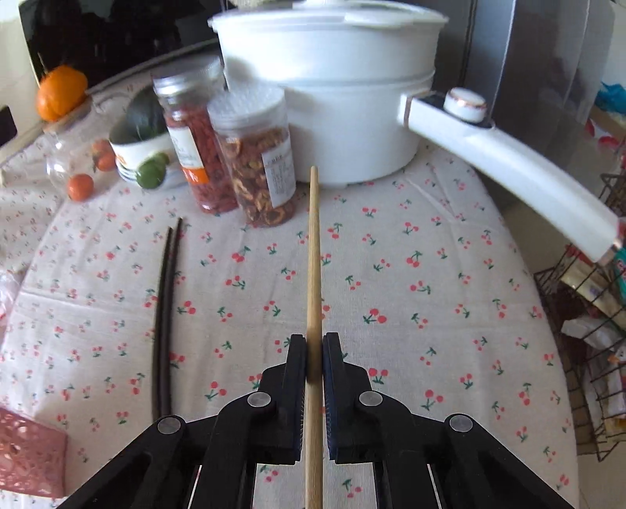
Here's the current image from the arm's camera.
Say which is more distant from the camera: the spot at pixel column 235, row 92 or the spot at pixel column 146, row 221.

spot at pixel column 146, row 221

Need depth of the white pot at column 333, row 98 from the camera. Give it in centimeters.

20.1

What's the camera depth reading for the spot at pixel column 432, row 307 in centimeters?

21.5

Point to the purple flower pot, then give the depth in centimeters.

Not visible

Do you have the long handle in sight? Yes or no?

Yes

